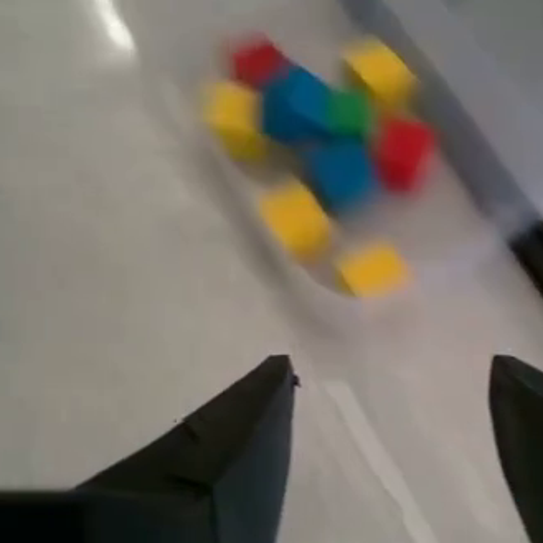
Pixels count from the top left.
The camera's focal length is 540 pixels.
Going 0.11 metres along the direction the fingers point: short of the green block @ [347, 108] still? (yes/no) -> Yes
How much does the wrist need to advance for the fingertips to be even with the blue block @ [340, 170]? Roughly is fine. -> 8 inches
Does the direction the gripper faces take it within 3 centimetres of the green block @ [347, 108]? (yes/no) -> No
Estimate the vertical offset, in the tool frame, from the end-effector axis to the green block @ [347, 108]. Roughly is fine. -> 2 inches up
